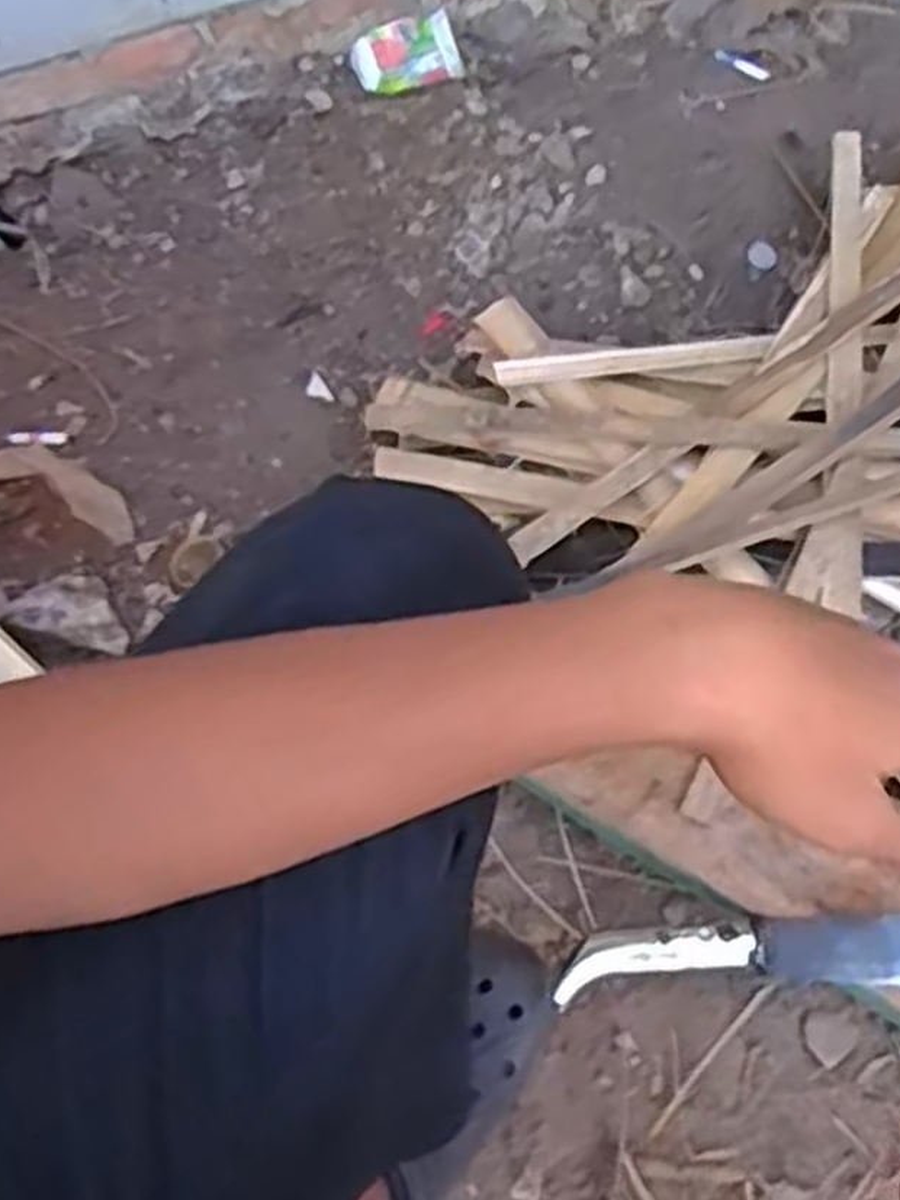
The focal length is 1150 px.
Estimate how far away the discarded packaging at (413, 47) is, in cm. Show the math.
Edge pixels: (352, 71), (456, 40)
Real size ≈ 10.2 cm
Size in the image = sqrt((456 - 352)^2 + (71 - 40)^2) = 109 px
Distance = focal length * real size / size in the image = 1150 * 10.2 / 109 = 107.6 cm
